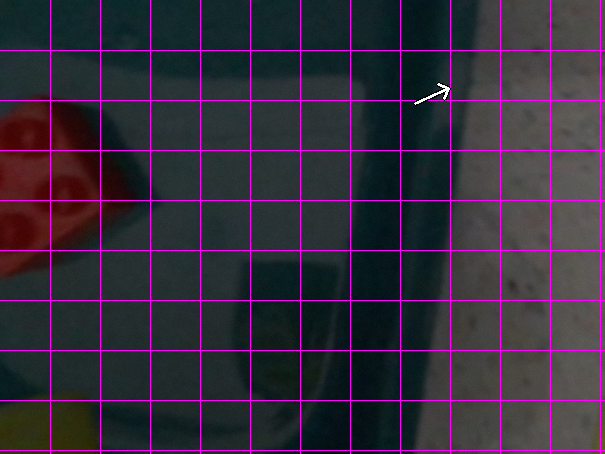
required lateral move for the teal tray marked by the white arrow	right
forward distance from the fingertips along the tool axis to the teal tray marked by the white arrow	3.5 centimetres
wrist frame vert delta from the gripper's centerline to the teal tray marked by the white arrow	up 3.5 centimetres
